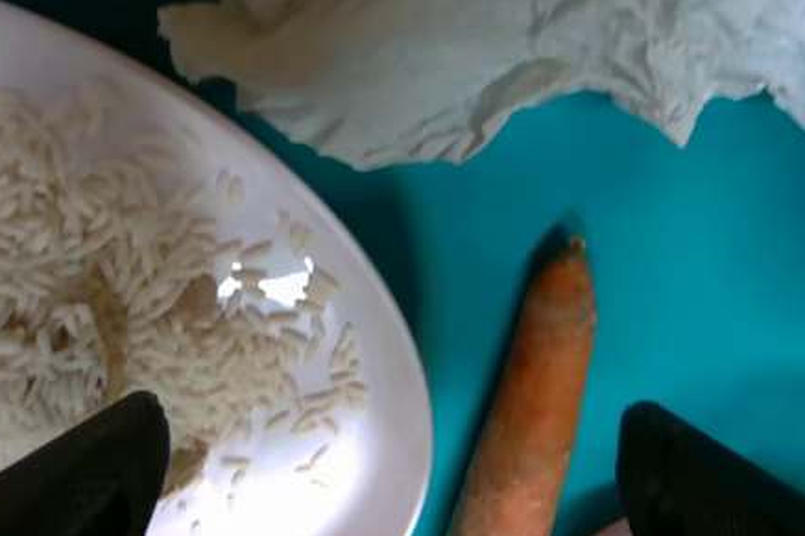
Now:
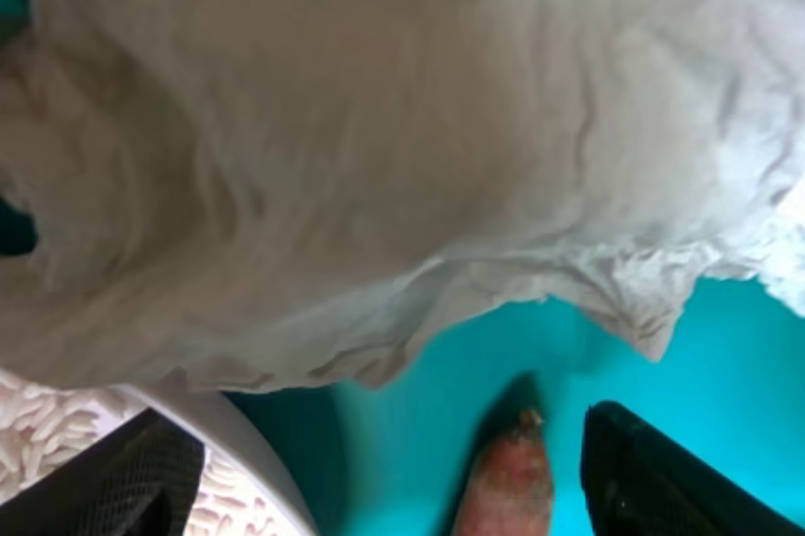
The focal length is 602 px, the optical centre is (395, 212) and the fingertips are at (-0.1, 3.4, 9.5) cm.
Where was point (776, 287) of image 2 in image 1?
[782, 97]
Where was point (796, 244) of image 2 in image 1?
[799, 64]
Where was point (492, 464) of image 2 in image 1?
[544, 284]
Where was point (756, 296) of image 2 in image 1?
[764, 113]
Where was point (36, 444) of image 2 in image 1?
[172, 256]
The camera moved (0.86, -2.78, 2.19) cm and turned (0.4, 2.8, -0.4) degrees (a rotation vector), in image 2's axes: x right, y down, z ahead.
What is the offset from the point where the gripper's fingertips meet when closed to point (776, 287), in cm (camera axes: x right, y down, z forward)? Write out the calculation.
Same point in image 1: (782, 97)
Lens distortion: small
With the camera's turn undone = (782, 97) rotated by (-0.4, -2.8, 0.4) degrees = (742, 107)
Shift in y = 107 - 287 = -180 px
Pixels from centre = 107 - 212 = -105 px
Depth = (focal length · move down - pixels from centre · move ahead) / shift = (602 · (-2.78) - (-105) · 2.19) / (-180) = (-1673.56 - (-229.95)) / (-180) = -1443.61 / (-180) = 8.0 cm
Right of the camera = (x - centre x) · depth / focal length = (776 - 395) · 8.0 / 602 = 5.1 cm
Down from the camera = (y - centre y) · depth / focal length = (287 - 212) · 8.0 / 602 = 1.0 cm
From the fingertips = (right, down, depth) - fingertips = (5.1, 1.0, 8.0) - (-0.1, 3.4, 9.5) = (5.2, -2.4, -1.5) cm
Between the fingers? no
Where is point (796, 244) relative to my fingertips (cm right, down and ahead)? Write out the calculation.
Same point in image 1: (799, 64)
Lens distortion: small
With the camera's turn undone = (799, 64) rotated by (-0.4, -2.8, 0.4) degrees = (758, 76)
Shift in y = 76 - 244 = -168 px
Pixels from centre = 76 - 212 = -136 px
Depth = (focal length · move down - pixels from centre · move ahead) / shift = (602 · (-2.78) - (-136) · 2.19) / (-168) = (-1673.56 - (-297.84)) / (-168) = -1375.72 / (-168) = 8.2 cm
Right of the camera = (x - centre x) · depth / focal length = (796 - 395) · 8.2 / 602 = 5.5 cm
Down from the camera = (y - centre y) · depth / focal length = (244 - 212) · 8.2 / 602 = 0.4 cm
From the fingertips = (right, down, depth) - fingertips = (5.5, 0.4, 8.2) - (-0.1, 3.4, 9.5) = (5.6, -3.0, -1.3) cm
Between the fingers? no
